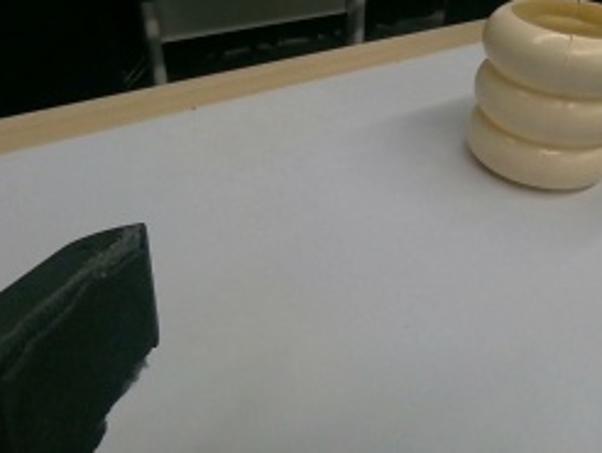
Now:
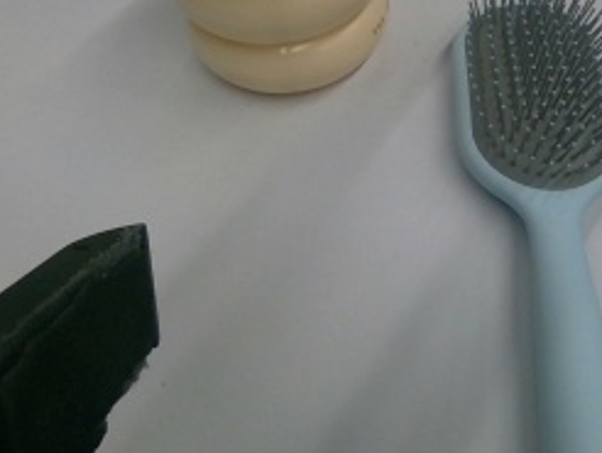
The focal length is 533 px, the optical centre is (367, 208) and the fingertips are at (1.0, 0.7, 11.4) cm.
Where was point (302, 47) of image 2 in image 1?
[557, 153]
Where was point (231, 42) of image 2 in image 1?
[508, 134]
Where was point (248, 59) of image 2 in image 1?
[514, 150]
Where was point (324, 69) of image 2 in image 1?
[566, 175]
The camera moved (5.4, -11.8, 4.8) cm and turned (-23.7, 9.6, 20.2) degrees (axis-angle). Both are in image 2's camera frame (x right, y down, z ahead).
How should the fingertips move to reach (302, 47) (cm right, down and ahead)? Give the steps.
In image 1: (557, 153)
Lens distortion: small
Corrected for the turn = (557, 153) rotated by (23.7, -9.6, -20.2) degrees = (409, -140)
Disparity in y = -140 - 47 = -187 px
Pixels from centre = -140 - 208 = -348 px
Depth = (focal length * move down - pixels from centre * move ahead) / disparity = (533 * (-11.8) - (-348) * 4.8) / (-187) = (-6289.4 - (-1670.4)) / (-187) = -4619 / (-187) = 24.7 cm
Right of the camera = (x - centre x) * depth / focal length = (302 - 367) * 24.7 / 533 = -3.0 cm
Down from the camera = (y - centre y) * depth / focal length = (47 - 208) * 24.7 / 533 = -7.5 cm
Offset = (right, down, depth) - fingertips = (-3.0, -7.5, 24.7) - (1.0, 0.7, 11.4) = (-4.0, -8.2, 13.3) cm
Between the fingers? no
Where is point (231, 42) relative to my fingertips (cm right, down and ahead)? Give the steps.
In image 1: (508, 134)
Lens distortion: small
Corrected for the turn = (508, 134) rotated by (23.7, -9.6, -20.2) degrees = (351, -148)
Disparity in y = -148 - 42 = -190 px
Pixels from centre = -148 - 208 = -356 px
Depth = (focal length * move down - pixels from centre * move ahead) / disparity = (533 * (-11.8) - (-356) * 4.8) / (-190) = (-6289.4 - (-1708.8)) / (-190) = -4580.6 / (-190) = 24.1 cm
Right of the camera = (x - centre x) * depth / focal length = (231 - 367) * 24.1 / 533 = -6.1 cm
Down from the camera = (y - centre y) * depth / focal length = (42 - 208) * 24.1 / 533 = -7.5 cm
Offset = (right, down, depth) - fingertips = (-6.1, -7.5, 24.1) - (1.0, 0.7, 11.4) = (-7.1, -8.2, 12.7) cm
Between the fingers? no
